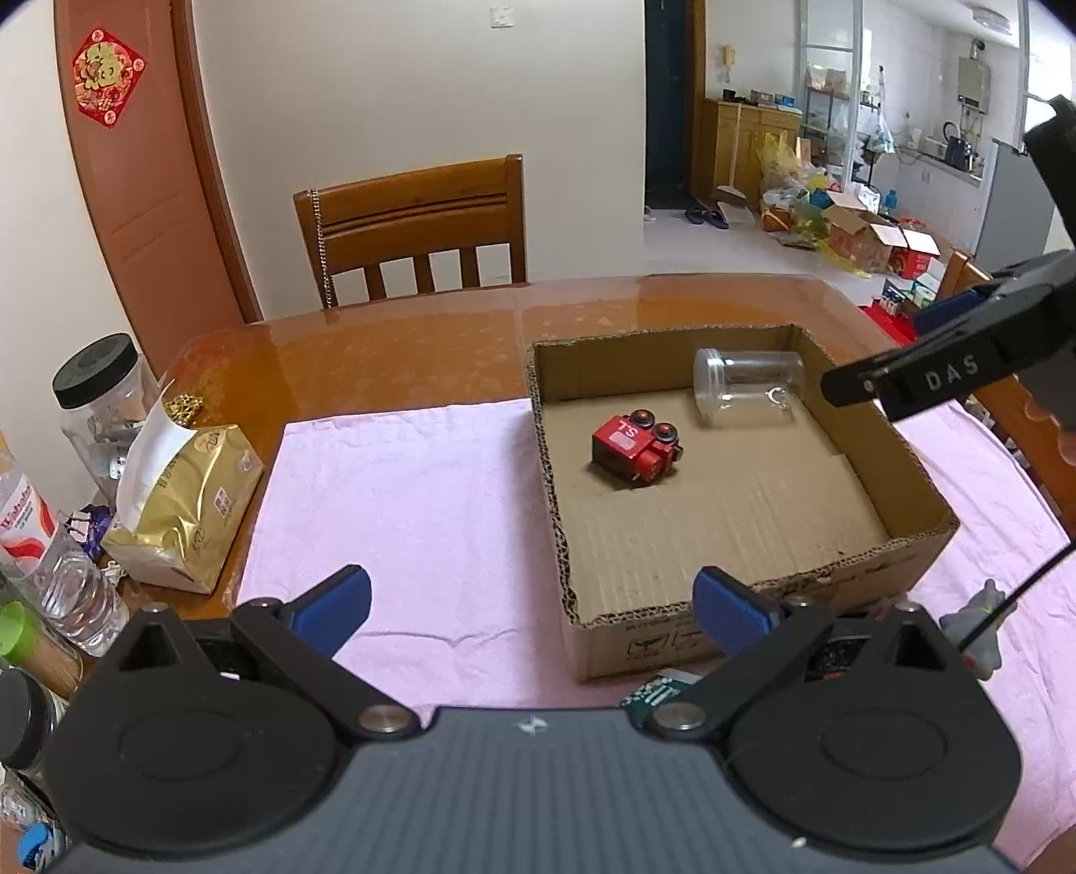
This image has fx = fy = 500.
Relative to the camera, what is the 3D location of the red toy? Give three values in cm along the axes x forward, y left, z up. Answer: (34.0, -7.2, 0.1)
